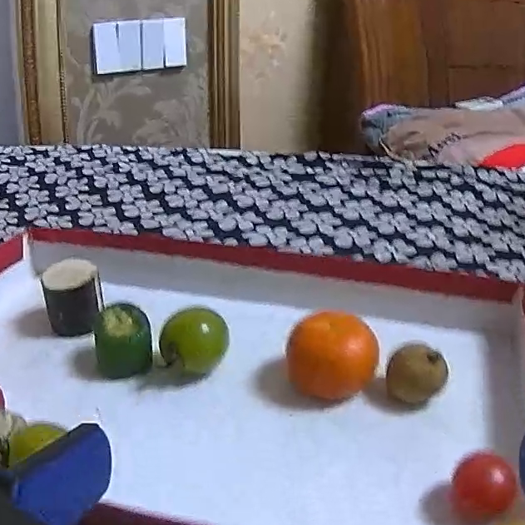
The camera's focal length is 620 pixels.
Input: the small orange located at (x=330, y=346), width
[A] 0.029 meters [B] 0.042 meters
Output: [B] 0.042 meters
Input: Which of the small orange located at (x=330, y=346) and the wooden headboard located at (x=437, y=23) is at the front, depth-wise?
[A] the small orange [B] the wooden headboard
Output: [A] the small orange
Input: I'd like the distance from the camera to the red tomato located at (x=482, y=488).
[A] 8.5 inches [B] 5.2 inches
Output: [A] 8.5 inches
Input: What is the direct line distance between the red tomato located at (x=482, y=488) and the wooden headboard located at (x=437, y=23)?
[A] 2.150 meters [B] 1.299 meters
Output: [B] 1.299 meters
